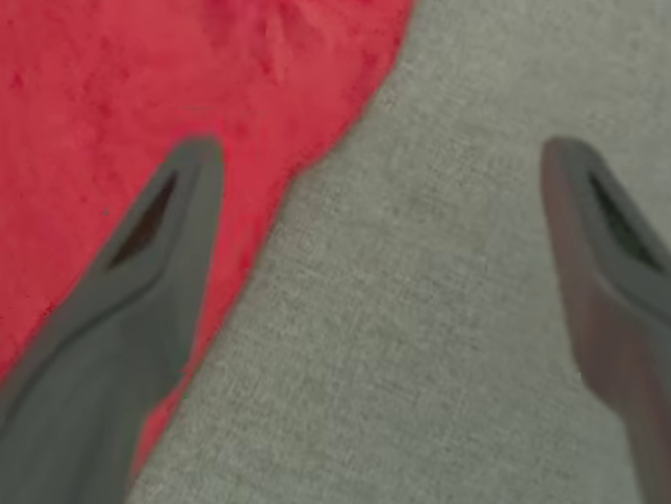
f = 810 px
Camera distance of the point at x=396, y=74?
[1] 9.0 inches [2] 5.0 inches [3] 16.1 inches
1
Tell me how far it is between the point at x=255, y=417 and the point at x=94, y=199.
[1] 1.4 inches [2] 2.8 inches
2
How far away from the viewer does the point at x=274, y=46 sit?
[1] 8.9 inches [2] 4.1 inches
1
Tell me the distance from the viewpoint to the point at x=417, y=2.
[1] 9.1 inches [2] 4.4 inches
1
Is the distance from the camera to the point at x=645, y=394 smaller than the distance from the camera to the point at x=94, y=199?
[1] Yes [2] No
1
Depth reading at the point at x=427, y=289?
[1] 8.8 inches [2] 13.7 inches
1
